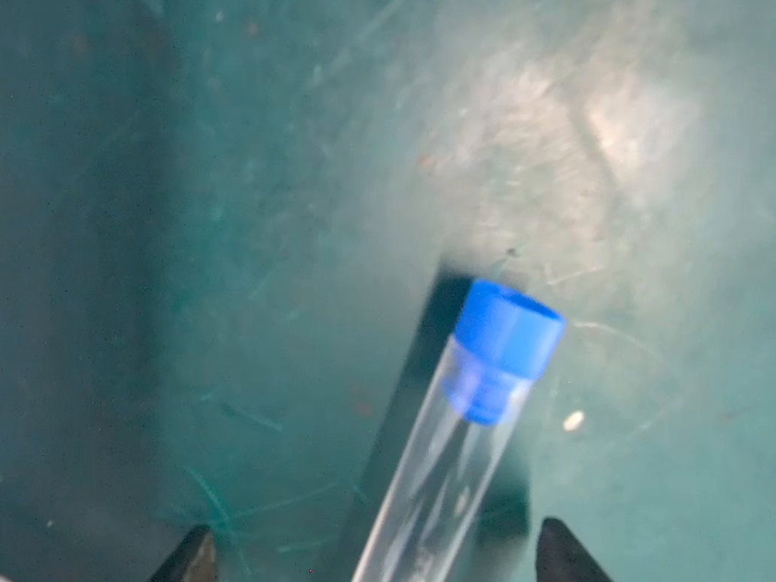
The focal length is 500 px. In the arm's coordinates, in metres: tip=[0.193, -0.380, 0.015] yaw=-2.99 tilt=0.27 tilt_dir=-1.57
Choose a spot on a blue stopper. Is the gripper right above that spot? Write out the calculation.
Blue stopper: pixel (507, 328)
Going straight down, the gripper lands at: (377, 497)
Gap right in the picture ≈ 0.022 m
Gap up in the picture ≈ 0.036 m
Picture right, in the arm's axes = (cos(yaw), sin(yaw)) = (cos(-2.99), sin(-2.99)) = (-0.989, -0.151)
Picture up, in the arm's axes = (-sin(yaw), cos(yaw)) = (0.151, -0.989)
Move = gap right × picture right + gap up × picture up = 0.022 × (-0.989, -0.151) + 0.036 × (0.151, -0.989) = (-0.016, -0.039) m
Goal = tip + move = (0.193, -0.380) + (-0.016, -0.039) = (0.177, -0.419) m
Distance to move = √((-0.016)² + (-0.039)²) = 0.042 m
Lined up (within 0.02 m)? 0.042 ≥ 0.02, so no
